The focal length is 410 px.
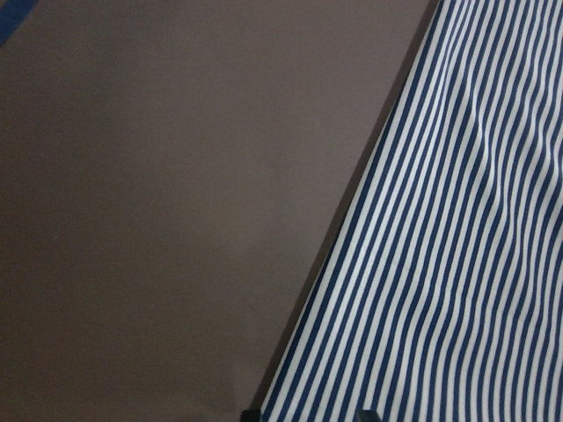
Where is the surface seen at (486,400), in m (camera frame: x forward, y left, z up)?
(0.200, -0.101, -0.092)

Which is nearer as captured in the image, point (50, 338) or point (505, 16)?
point (50, 338)

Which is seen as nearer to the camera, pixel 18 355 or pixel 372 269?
pixel 18 355

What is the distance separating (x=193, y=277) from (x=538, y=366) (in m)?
0.182

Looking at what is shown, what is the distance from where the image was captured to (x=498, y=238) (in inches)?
8.50

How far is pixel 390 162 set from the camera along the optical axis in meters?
0.210

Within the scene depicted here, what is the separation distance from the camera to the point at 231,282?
18.3 cm

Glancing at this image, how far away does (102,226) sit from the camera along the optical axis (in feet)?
0.572

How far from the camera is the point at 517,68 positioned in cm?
23.9

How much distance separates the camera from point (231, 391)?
17.6 centimetres

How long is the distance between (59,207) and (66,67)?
63 millimetres

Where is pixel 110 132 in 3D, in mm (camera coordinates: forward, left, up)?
(181, 76, 36)

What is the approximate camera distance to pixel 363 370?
18.8 centimetres

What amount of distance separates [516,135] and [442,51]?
64 mm

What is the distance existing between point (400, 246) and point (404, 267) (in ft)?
0.034

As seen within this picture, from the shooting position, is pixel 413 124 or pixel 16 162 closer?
pixel 16 162

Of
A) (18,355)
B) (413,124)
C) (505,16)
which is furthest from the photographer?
(505,16)

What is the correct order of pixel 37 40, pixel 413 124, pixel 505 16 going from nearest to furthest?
pixel 37 40 < pixel 413 124 < pixel 505 16

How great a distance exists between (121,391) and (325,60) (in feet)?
0.595

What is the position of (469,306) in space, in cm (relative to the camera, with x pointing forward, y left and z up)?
(20.6, -9.4, -4.7)

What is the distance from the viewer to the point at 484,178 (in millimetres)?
219

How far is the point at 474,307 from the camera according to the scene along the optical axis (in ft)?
0.678

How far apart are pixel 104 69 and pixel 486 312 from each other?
0.218 meters
